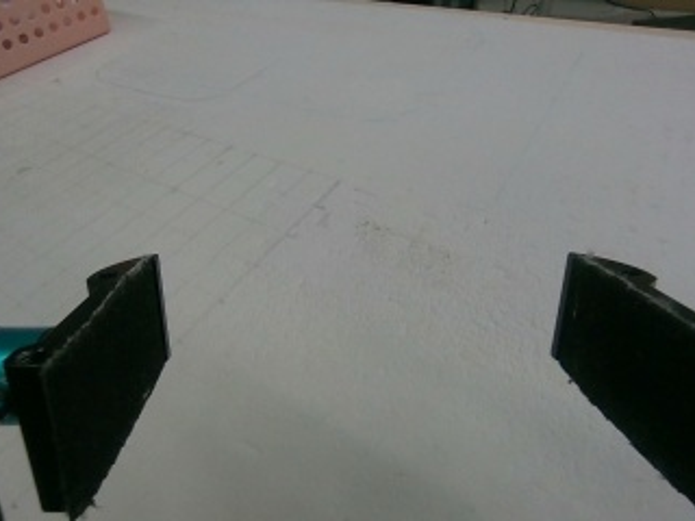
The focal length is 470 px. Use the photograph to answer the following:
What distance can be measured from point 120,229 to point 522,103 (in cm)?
24.6

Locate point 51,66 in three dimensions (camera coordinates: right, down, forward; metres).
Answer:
(-0.266, -0.175, 0.401)

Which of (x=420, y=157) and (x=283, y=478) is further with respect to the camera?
(x=420, y=157)

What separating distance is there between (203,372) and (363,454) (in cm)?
6.5

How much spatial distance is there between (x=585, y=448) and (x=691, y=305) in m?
0.08

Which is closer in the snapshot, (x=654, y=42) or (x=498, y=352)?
(x=498, y=352)

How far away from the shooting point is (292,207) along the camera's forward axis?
236 millimetres

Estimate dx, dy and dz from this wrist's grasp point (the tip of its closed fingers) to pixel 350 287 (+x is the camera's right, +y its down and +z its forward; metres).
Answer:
(0.001, 0.005, 0.084)

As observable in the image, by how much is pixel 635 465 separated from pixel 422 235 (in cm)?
11.4

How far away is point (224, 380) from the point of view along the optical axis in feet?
0.55

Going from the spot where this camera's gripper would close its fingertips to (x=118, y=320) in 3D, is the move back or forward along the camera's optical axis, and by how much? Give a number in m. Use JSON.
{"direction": "back", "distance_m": 0.035}

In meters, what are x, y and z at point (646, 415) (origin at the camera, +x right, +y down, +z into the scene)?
(0.047, 0.025, 0.078)

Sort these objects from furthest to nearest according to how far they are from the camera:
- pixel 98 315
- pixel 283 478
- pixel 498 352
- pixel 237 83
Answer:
pixel 237 83 > pixel 498 352 > pixel 283 478 > pixel 98 315

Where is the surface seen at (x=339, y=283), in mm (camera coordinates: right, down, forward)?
(-3, 9, 198)

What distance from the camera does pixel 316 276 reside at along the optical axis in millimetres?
201

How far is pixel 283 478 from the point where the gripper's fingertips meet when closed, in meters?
0.07

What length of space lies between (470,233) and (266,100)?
0.18 m

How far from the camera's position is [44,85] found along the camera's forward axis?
1.215 feet

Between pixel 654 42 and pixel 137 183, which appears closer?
pixel 137 183

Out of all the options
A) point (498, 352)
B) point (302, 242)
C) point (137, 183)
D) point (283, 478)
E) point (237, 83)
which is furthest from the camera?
point (237, 83)

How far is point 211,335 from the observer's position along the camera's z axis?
181mm

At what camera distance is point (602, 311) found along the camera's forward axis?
87mm

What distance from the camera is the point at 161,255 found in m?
0.21

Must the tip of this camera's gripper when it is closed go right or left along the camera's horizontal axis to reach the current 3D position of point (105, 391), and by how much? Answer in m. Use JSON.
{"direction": "left", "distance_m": 0.038}

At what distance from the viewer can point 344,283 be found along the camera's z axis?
0.20 m

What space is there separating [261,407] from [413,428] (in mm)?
51

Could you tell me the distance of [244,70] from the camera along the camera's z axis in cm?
36.2
